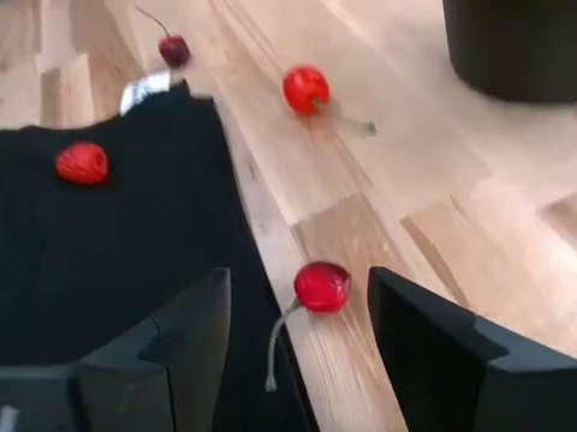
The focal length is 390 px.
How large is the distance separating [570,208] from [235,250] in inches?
5.35

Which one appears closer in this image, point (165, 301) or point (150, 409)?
point (150, 409)

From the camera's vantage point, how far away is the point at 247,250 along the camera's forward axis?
17.2 cm

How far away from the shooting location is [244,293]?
15.8cm

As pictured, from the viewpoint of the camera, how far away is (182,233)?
0.598ft

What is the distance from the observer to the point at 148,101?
0.24 m

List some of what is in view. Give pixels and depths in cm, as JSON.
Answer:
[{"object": "red cherry", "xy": [322, 288], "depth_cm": 14.6}]

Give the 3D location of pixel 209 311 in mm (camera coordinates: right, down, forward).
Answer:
(-16, 20, 79)

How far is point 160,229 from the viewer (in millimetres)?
186

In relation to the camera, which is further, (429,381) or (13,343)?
(13,343)

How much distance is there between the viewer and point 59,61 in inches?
12.75

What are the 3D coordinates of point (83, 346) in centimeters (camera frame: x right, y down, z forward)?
(-8.7, 5.5, 15.9)

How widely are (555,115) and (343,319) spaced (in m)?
0.13

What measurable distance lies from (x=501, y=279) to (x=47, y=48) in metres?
0.40

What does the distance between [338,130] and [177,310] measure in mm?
153

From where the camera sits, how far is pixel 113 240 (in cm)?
18.6

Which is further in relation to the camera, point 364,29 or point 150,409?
point 364,29

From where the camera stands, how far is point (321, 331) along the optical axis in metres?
0.15
